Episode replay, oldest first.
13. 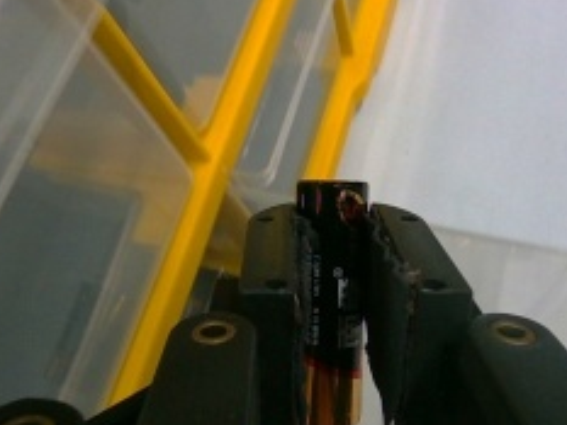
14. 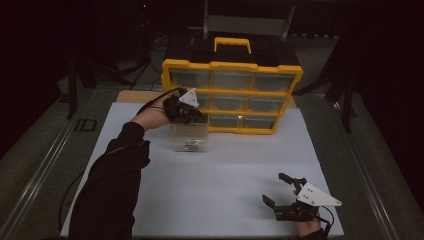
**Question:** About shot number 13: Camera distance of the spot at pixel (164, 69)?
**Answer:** About 5.3 inches.

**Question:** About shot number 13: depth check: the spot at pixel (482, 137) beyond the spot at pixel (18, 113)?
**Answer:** Yes.

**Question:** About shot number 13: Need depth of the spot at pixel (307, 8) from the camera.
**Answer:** About 7.8 inches.

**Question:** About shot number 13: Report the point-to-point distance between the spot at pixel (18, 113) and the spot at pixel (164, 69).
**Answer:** About 2.3 inches.

